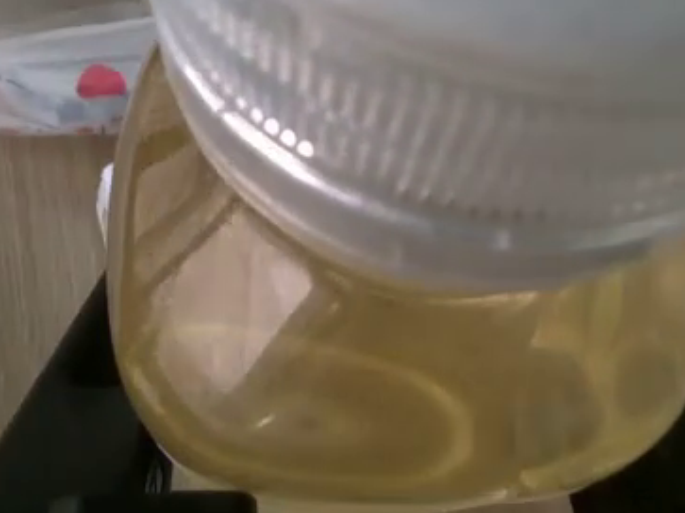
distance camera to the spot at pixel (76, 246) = 36.6 cm
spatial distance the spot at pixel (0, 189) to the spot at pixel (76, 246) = 6.0 cm
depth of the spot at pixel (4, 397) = 31.9 cm
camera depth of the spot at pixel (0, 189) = 36.4 cm
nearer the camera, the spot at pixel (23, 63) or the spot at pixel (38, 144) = the spot at pixel (23, 63)
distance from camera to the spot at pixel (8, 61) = 31.2 cm
